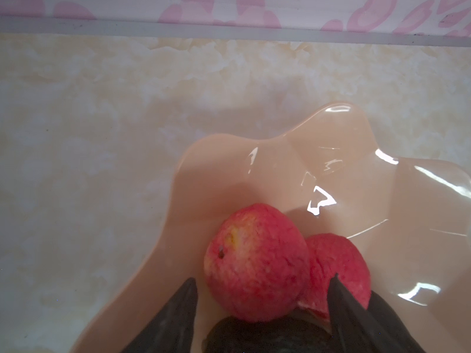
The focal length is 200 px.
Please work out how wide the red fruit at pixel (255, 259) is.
Best guess: 0.051 m.
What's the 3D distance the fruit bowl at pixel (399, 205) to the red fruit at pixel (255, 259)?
Roughly 0.127 m.
